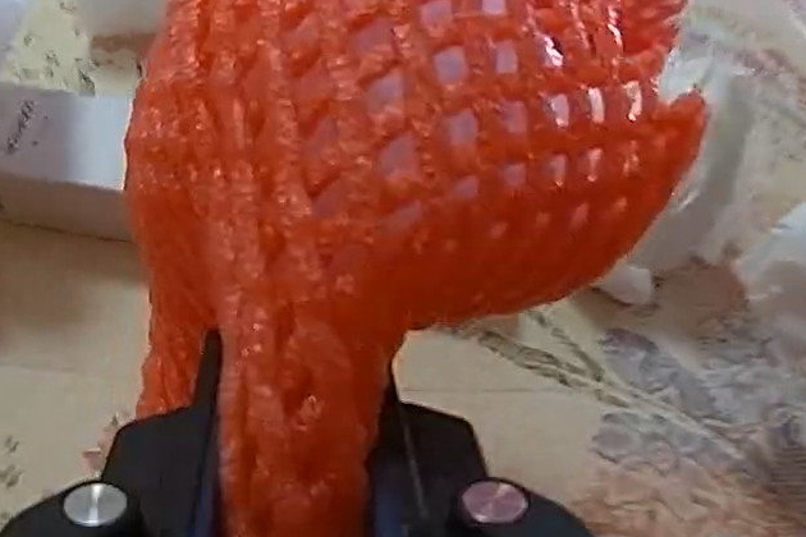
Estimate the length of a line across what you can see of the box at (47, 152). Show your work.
Physical size ~ 3.9 cm
Edge pixels: (39, 225), (54, 91)
Size in the image = sqrt((54 - 39)**2 + (225 - 91)**2) = 135 px
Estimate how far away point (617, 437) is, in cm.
18.0
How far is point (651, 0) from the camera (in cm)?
22.1
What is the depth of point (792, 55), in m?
0.394
